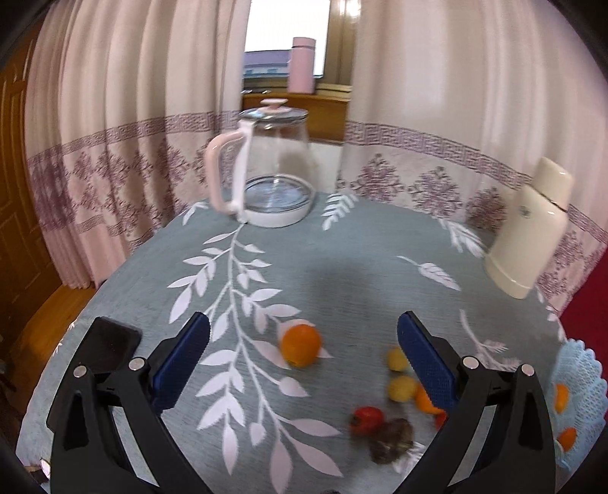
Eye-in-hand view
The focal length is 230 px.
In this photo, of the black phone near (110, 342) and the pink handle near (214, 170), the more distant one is the pink handle.
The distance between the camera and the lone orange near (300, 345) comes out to 20 centimetres.
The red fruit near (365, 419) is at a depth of 14 centimetres.
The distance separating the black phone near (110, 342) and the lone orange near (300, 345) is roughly 21 centimetres.
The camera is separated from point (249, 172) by 34 centimetres.
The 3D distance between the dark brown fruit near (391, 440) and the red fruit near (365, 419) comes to 3 centimetres.
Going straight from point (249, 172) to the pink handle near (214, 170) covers 6 centimetres.
